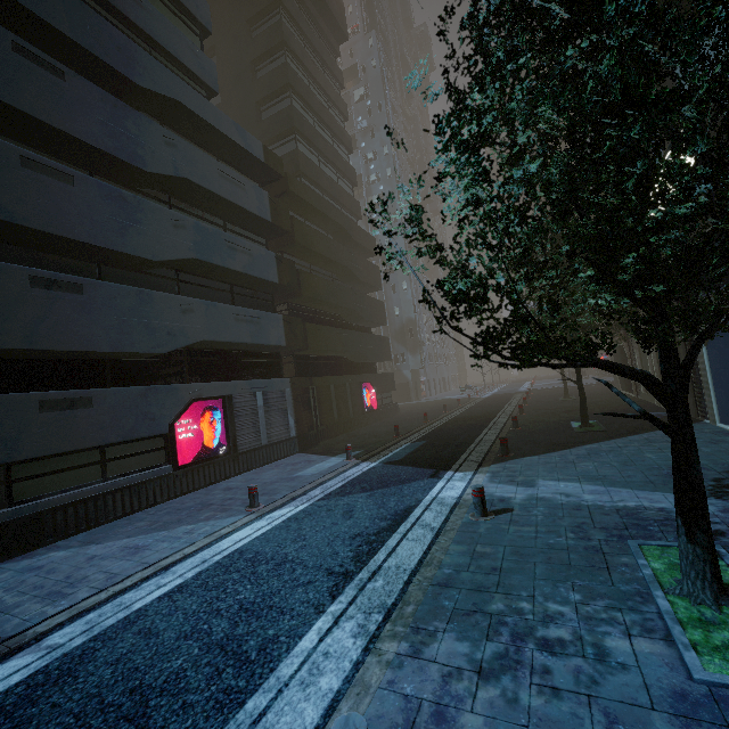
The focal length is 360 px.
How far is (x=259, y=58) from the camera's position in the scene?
82.7 feet

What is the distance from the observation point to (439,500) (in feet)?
26.3

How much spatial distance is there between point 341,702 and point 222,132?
18558mm

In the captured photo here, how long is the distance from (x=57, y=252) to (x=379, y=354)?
20658 mm

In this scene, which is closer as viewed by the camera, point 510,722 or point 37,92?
point 510,722

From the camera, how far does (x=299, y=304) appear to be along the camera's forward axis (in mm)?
21688

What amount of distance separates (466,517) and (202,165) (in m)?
15.2

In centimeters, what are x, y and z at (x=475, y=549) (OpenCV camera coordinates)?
(167, 279, 549)

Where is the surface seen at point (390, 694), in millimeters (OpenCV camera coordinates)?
(220, 2836, 3135)

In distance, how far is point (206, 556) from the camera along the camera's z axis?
6.65m

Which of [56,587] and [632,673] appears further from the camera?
[56,587]

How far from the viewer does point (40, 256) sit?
10109 mm

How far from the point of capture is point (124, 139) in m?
11.4

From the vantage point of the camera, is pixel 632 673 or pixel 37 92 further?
pixel 37 92

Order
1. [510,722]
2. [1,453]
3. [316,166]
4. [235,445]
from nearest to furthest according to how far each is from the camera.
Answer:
1. [510,722]
2. [1,453]
3. [235,445]
4. [316,166]

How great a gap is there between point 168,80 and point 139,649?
666 inches

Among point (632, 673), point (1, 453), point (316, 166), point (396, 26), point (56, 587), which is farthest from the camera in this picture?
point (396, 26)

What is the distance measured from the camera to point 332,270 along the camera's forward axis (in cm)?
2564

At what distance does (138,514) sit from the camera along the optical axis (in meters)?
9.91

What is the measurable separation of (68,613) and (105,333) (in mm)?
7171

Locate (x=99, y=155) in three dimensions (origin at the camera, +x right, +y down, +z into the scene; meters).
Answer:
(-7.93, -6.26, 10.91)

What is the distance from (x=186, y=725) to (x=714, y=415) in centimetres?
1517

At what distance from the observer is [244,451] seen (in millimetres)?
13867
